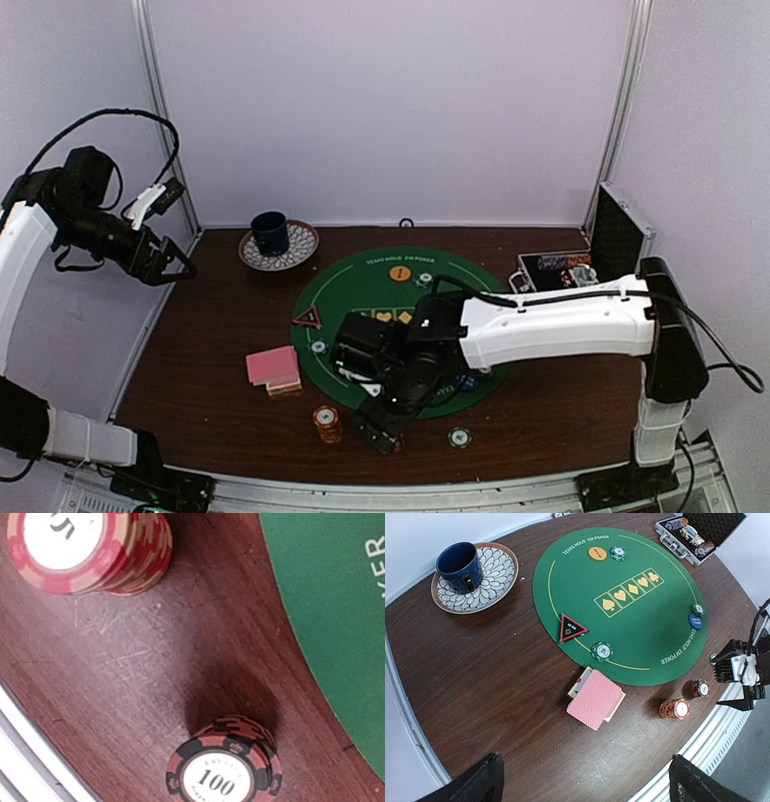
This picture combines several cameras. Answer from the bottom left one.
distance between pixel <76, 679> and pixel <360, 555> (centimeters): 14.1
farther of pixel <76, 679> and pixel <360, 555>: pixel <76, 679>
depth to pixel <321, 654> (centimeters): 15.3
